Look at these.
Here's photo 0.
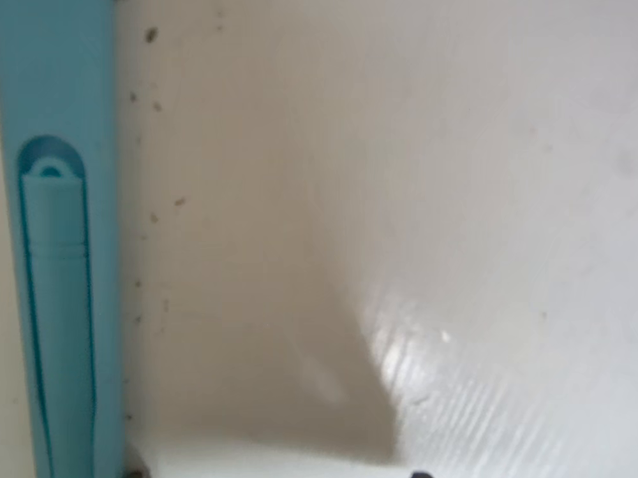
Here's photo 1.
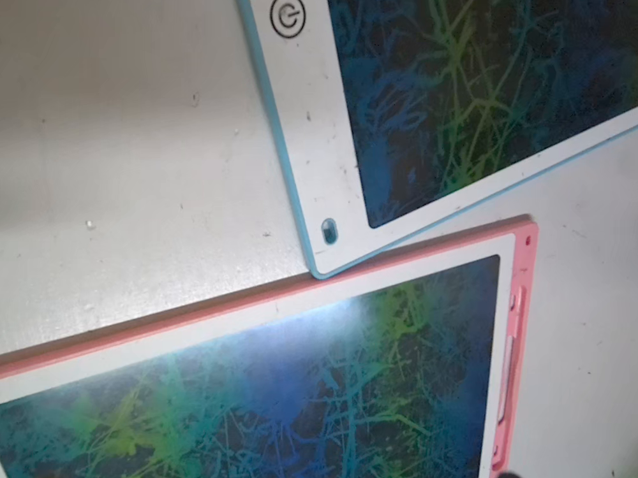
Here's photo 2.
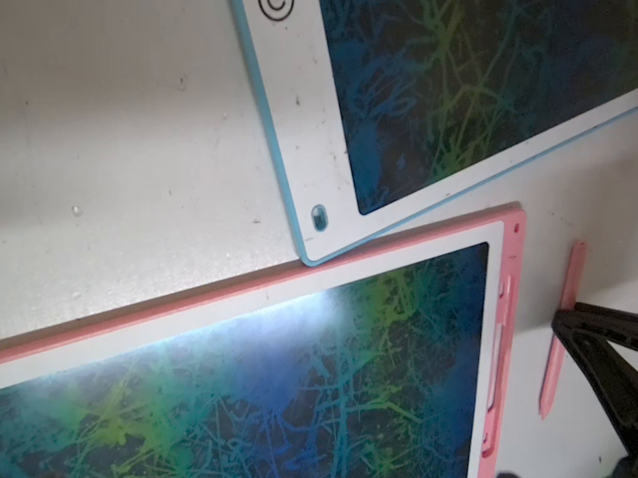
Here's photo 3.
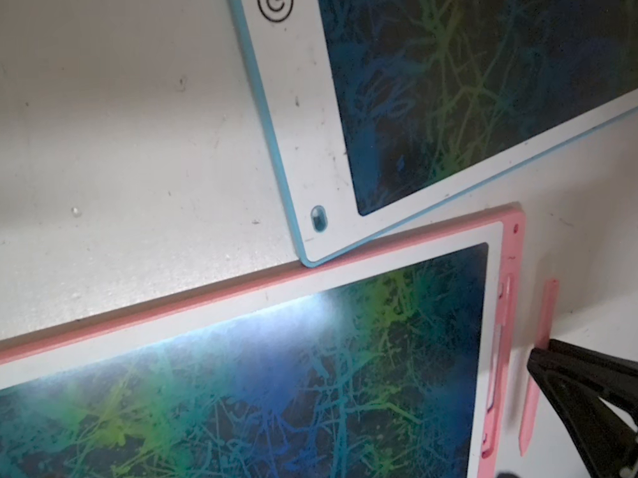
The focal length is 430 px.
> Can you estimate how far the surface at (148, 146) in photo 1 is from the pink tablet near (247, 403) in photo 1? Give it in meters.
0.112 metres
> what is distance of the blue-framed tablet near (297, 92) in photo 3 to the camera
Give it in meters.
0.163 metres
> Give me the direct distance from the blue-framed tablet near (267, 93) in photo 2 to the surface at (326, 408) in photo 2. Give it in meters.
0.144 metres
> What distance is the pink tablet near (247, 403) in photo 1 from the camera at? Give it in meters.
0.188 metres
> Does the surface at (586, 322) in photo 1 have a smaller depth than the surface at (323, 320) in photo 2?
no
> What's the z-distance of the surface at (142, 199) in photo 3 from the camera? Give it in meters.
0.149 metres
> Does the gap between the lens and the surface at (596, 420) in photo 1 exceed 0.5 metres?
no
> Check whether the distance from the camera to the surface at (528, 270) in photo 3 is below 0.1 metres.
no
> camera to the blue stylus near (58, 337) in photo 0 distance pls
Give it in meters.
0.074 metres
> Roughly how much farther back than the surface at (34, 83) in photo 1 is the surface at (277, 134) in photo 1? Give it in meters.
0.037 metres
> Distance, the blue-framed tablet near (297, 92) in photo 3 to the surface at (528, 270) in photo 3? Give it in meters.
0.173 metres
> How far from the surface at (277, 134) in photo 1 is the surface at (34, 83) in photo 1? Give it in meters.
0.080 metres
